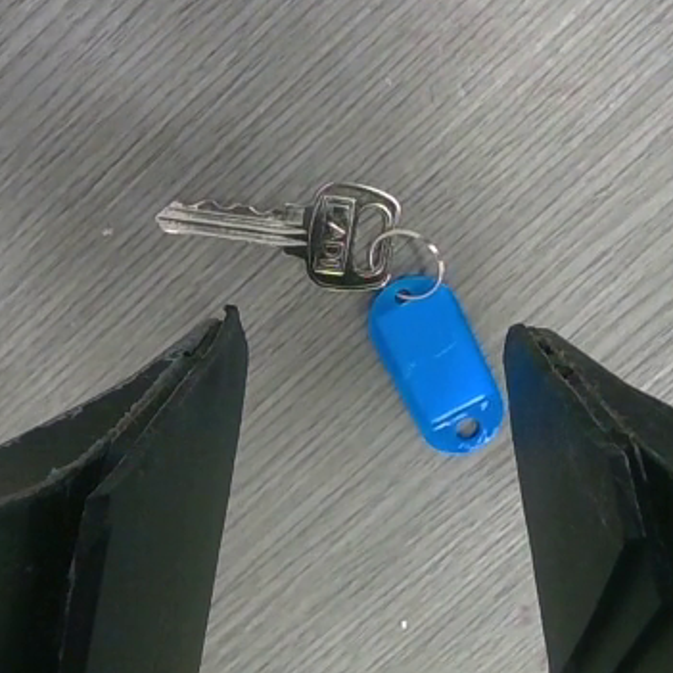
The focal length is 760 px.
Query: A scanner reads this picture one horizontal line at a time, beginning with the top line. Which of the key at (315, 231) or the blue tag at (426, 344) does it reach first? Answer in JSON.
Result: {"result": "the key"}
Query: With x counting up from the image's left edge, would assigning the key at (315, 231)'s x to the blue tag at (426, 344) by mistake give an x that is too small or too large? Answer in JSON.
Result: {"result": "too small"}
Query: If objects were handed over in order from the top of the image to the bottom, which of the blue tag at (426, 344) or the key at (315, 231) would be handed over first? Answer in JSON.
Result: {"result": "the key"}
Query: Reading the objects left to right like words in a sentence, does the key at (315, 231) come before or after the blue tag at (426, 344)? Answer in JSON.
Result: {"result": "before"}
